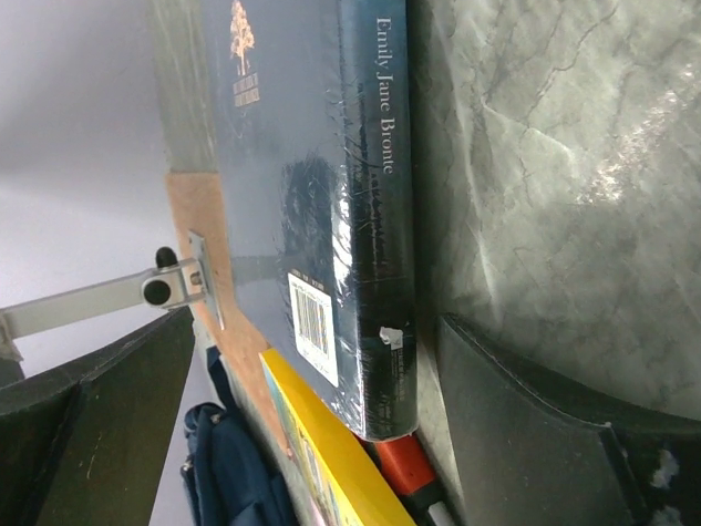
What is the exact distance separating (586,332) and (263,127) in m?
0.127

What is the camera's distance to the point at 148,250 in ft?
2.918

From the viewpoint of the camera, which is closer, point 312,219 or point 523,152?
point 523,152

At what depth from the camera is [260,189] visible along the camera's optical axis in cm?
19.0

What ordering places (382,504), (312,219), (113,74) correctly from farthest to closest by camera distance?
(113,74)
(382,504)
(312,219)

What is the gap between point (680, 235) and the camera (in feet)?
0.277

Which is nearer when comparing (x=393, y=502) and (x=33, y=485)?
(x=33, y=485)

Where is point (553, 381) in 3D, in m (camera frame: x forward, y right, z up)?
(0.091, 0.038, -0.022)

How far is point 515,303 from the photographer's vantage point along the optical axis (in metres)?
0.124

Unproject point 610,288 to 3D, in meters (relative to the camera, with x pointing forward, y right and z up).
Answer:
(0.099, 0.053, -0.005)

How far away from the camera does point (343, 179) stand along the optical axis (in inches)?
5.00

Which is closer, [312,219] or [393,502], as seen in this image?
[312,219]

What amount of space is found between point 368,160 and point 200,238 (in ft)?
1.294

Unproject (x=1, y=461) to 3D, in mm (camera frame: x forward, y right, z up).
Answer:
(62, -47, -27)

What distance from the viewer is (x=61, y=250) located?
79.3 centimetres

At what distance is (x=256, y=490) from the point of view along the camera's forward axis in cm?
49.1

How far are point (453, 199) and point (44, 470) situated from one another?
0.111 metres

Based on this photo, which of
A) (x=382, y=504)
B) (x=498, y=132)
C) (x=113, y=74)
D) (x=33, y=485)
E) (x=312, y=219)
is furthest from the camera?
(x=113, y=74)

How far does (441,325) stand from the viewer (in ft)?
0.464

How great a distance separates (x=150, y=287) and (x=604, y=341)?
1.538 ft

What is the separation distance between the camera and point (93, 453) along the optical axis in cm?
8.6

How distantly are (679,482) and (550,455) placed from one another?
2.2cm

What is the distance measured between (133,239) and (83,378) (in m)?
0.839
